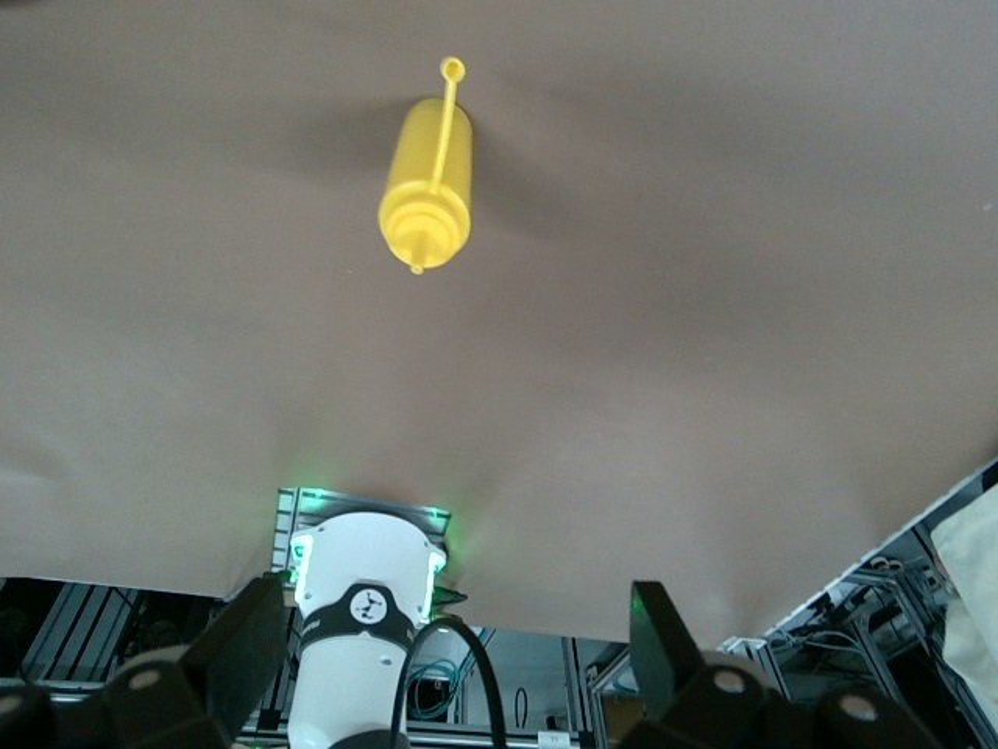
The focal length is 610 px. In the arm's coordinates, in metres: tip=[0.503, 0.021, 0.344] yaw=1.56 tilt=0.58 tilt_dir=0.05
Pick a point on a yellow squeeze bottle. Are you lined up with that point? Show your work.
Yellow squeeze bottle: pixel (424, 214)
Going straight down, the gripper lands at: (461, 247)
Offset right in the picture ≈ -0.017 m
Offset up in the picture ≈ 0.019 m
Picture right, in the arm's axes = (cos(yaw), sin(yaw)) = (cos(1.56), sin(1.56)) = (0.011, 1.000)
Picture up, in the arm's axes = (-sin(yaw), cos(yaw)) = (-1.000, 0.011)
Move = offset right × picture right + offset up × picture up = -0.017 × (0.011, 1.000) + 0.019 × (-1.000, 0.011) = (-0.019, -0.017) m
New position = tip + move = (0.503, 0.021) + (-0.019, -0.017) = (0.484, 0.004) m
Distance to move = √((-0.019)² + (-0.017)²) = 0.025 m
Lined up (within 0.02 m)? 0.025 ≥ 0.02, so no
